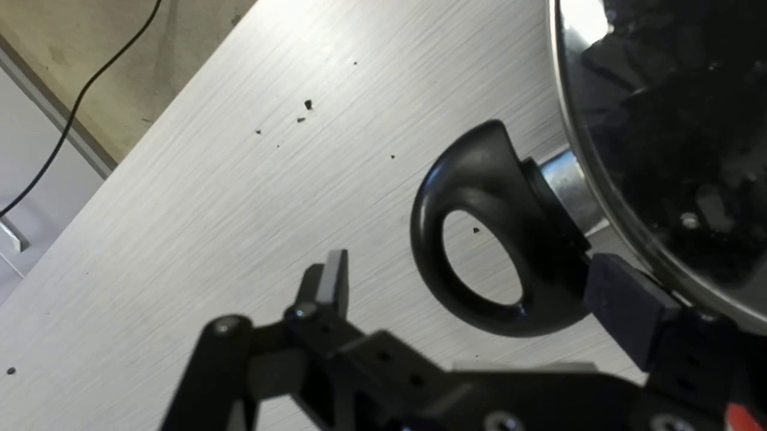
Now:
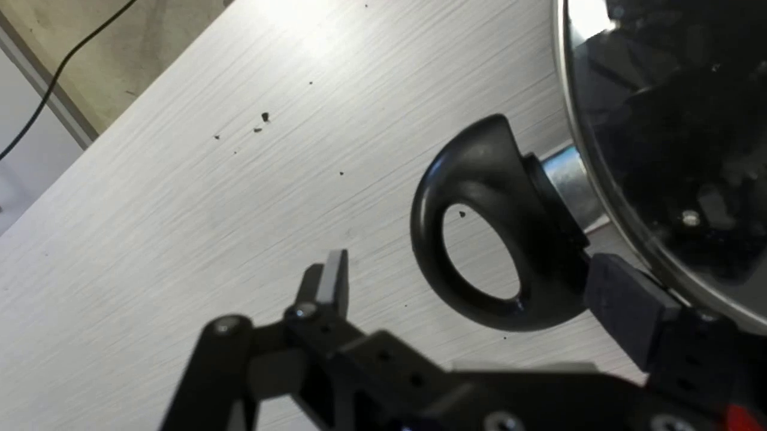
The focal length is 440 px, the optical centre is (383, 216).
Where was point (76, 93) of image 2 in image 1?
[94, 124]
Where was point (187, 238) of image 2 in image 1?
[231, 242]
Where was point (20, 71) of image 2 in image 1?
[38, 108]
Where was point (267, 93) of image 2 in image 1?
[308, 80]
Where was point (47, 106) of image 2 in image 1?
[66, 141]
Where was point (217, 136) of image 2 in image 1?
[258, 131]
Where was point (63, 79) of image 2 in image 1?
[80, 113]
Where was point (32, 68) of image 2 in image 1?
[50, 105]
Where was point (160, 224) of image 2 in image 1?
[202, 230]
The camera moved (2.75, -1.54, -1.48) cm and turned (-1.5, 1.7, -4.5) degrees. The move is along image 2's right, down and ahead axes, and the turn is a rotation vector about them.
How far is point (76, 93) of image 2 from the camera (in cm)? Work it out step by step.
Match in image 1: (94, 124)
Lens distortion: small
With the camera's turn undone = (94, 124) rotated by (1.5, -1.7, 4.5) degrees = (82, 86)
Shift in y = 86 - 93 = -7 px, too small to triangulate
Estimated depth ≈ 152.6 cm
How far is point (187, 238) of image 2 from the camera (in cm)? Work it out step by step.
Match in image 1: (231, 242)
Lens distortion: small
With the camera's turn undone = (231, 242) rotated by (1.5, -1.7, 4.5) degrees = (215, 218)
Shift in x = 215 - 187 = 28 px
Pixels from centre = 215 - 383 = -168 px
Depth = (focal length · move right - pixels from centre · move ahead) / shift = (440 · 2.75 - (-168) · (-1.48)) / 28 = (1210 - 248.64) / 28 = 961.36 / 28 = 34.3 cm
